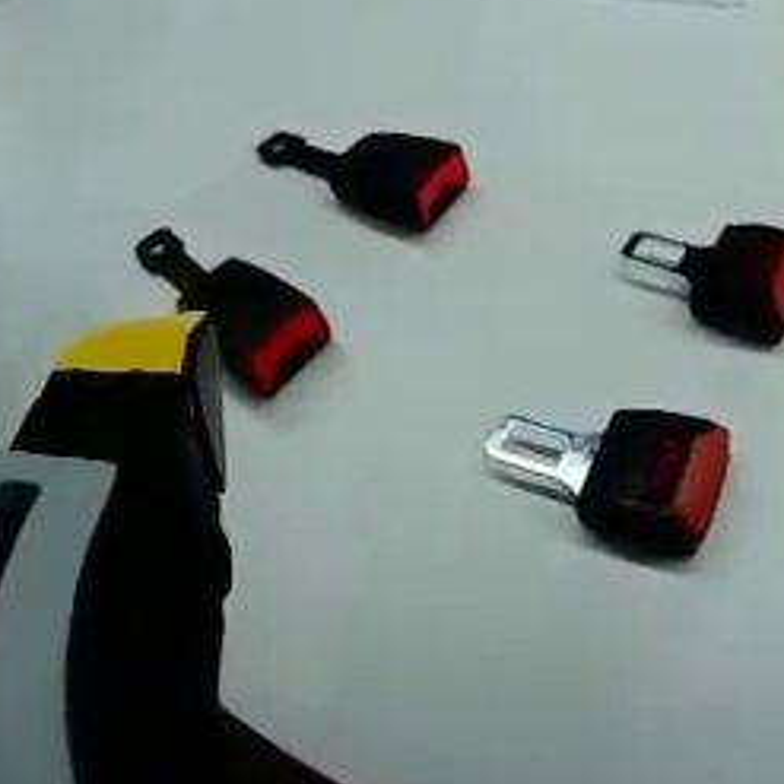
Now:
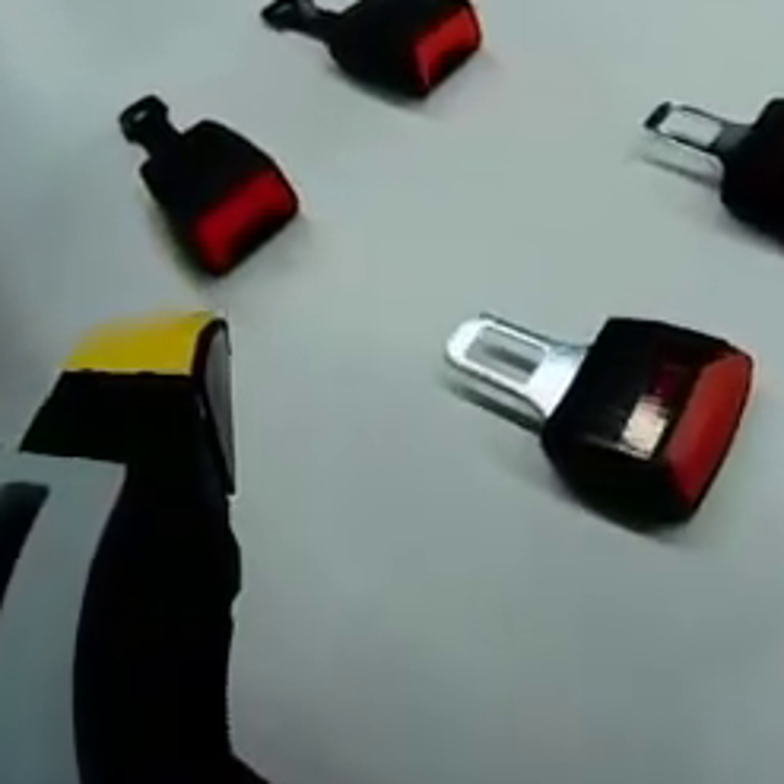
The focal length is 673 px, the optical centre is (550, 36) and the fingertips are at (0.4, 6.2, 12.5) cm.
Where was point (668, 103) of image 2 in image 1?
[639, 232]
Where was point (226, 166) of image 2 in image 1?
[261, 302]
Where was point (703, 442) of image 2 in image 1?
[699, 499]
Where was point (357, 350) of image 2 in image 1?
[403, 452]
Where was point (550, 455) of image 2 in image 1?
[583, 521]
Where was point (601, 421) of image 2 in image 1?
[621, 487]
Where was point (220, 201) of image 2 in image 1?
[266, 337]
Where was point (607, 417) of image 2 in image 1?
[625, 484]
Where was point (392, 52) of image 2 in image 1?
[392, 192]
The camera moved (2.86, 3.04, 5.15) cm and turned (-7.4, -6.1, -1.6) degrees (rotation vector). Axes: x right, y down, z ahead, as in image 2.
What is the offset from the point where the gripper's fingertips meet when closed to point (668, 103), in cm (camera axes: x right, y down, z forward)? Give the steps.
Match in image 1: (639, 232)
Lens distortion: too large to triangulate
Estimated depth ≈ 29.2 cm
Right of the camera = (x - centre x) · depth / focal length = (668 - 550) · 29.2 / 673 = 5.1 cm
Down from the camera = (y - centre y) · depth / focal length = (103 - 36) · 29.2 / 673 = 2.9 cm
From the fingertips = (right, down, depth) - fingertips = (5.1, 2.9, 29.2) - (0.4, 6.2, 12.5) = (4.7, -3.3, 16.7) cm
If I closed now, would that point be between the fingertips? no
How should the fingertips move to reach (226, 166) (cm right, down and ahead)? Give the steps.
Match in image 1: (261, 302)
Lens distortion: large, but it has little effect on this depth
Corrected for the turn = (261, 302) rotated by (7.4, 6.1, 1.6) degrees = (346, 191)
Shift in x = 346 - 226 = 120 px
Pixels from centre = 346 - 550 = -204 px
Depth = (focal length · move right - pixels from centre · move ahead) / shift = (673 · 2.86 - (-204) · 5.15) / 120 = (1924.78 - (-1050.6)) / 120 = 2975.38 / 120 = 24.8 cm
Right of the camera ≈ -13.2 cm
Down from the camera ≈ 5.3 cm
From the fingertips = (right, down, depth) - fingertips = (-13.2, 5.3, 24.8) - (0.4, 6.2, 12.5) = (-13.6, -0.9, 12.3) cm
If I closed now, would that point be between the fingertips? no
